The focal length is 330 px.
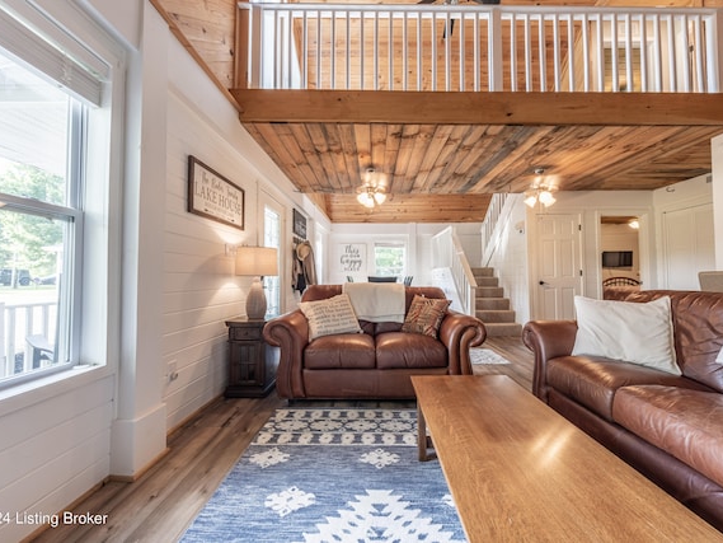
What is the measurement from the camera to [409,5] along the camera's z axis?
9.49 feet

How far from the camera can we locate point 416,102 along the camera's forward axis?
274 cm

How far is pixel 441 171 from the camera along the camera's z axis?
13.0 feet

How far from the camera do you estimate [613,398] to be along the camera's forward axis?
5.28 feet

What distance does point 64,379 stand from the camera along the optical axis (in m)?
1.39

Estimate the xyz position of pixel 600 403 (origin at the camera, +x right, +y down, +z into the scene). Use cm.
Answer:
(125, 69, 168)

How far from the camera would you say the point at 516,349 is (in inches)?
172

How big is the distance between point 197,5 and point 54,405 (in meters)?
2.66

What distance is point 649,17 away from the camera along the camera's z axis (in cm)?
294

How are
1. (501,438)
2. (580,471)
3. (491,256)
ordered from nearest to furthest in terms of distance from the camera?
(580,471) → (501,438) → (491,256)

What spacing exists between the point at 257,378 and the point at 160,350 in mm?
1048

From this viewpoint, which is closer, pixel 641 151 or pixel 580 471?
pixel 580 471

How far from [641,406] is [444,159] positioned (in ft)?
9.29

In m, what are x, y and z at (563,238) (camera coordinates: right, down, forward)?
(3.13, -0.51, 4.99)

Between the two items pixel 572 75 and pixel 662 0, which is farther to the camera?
pixel 662 0

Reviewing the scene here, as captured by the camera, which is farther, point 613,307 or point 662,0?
point 662,0

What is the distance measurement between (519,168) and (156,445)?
167 inches

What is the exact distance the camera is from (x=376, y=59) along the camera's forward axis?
281 cm

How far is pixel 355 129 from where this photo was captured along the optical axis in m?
2.92

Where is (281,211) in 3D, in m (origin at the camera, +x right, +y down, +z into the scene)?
(-1.08, -0.81, 4.50)

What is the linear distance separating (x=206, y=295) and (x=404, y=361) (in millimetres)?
1624

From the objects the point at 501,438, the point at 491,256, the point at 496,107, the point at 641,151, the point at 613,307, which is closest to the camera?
the point at 501,438

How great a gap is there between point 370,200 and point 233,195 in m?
1.77
